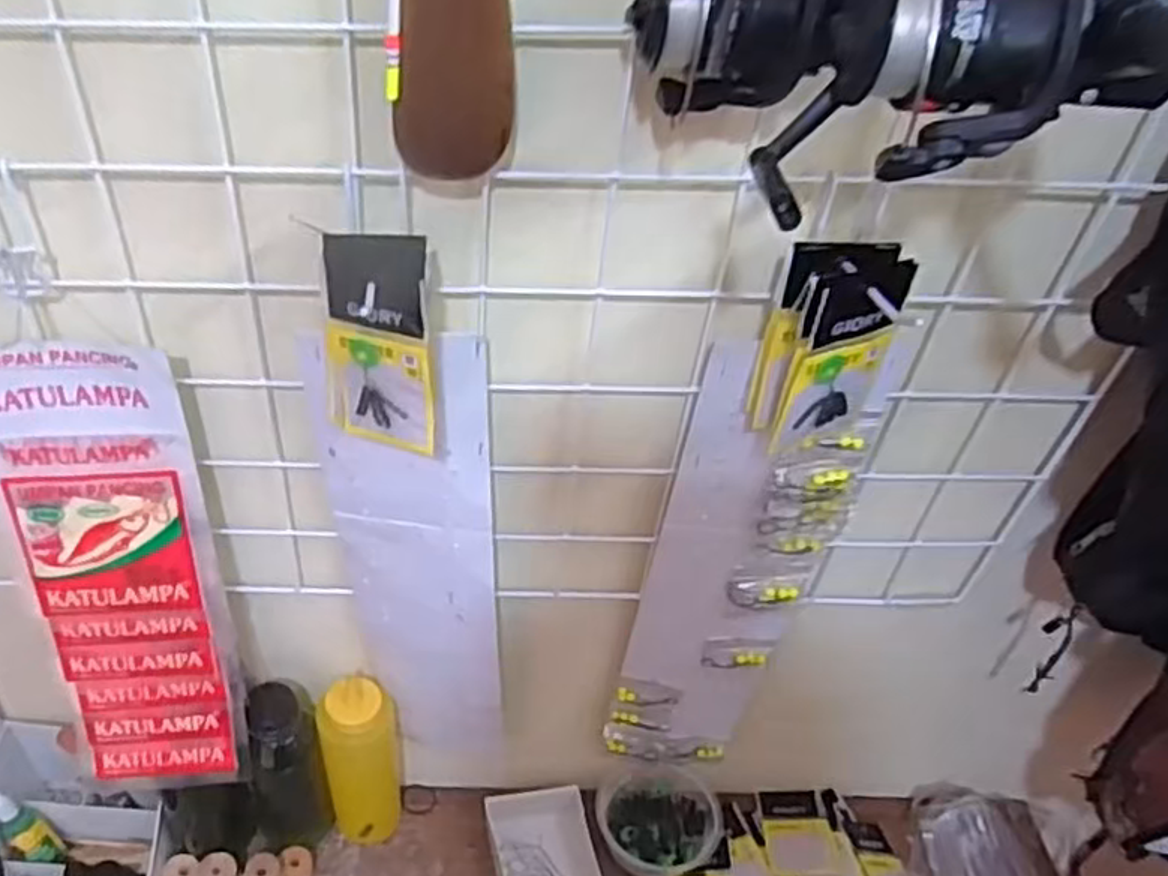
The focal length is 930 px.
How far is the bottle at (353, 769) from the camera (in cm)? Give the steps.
Edges: (349, 675), (377, 844)
Actual size ≈ 14.1 cm
Apparent size = √((377 − 349)² + (844 − 675)²) = 171 px
Depth = focal length × actual size / apparent size = 930 × 14.1 / 171 = 76.7 cm
